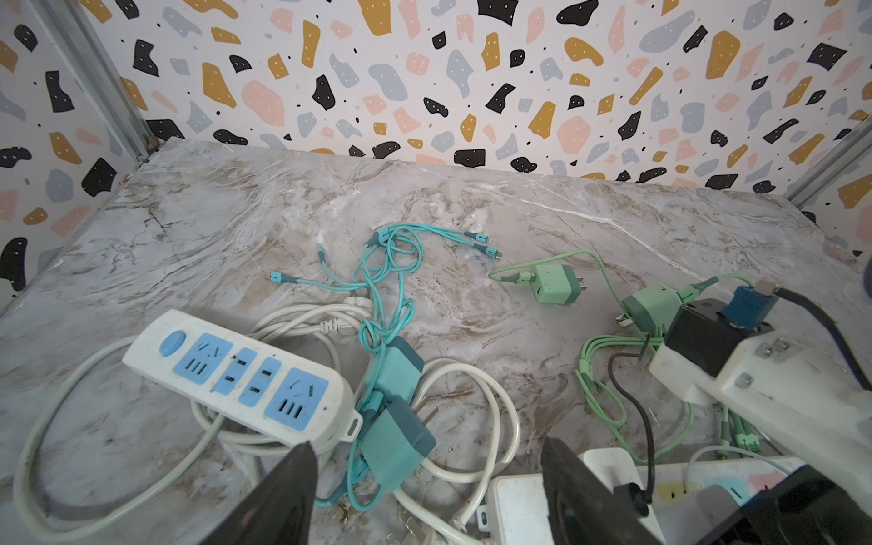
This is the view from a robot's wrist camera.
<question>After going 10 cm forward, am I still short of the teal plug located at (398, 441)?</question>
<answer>no</answer>
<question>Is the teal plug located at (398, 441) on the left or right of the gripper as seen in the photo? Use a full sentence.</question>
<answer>The teal plug located at (398, 441) is positioned to the gripper's left.</answer>
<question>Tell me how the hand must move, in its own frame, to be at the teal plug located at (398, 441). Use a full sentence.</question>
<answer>The TCP reaches the teal plug located at (398, 441) after a tool-frame translation of 2.3 cm to the left, 10.4 cm down and 8.4 cm forward.</answer>
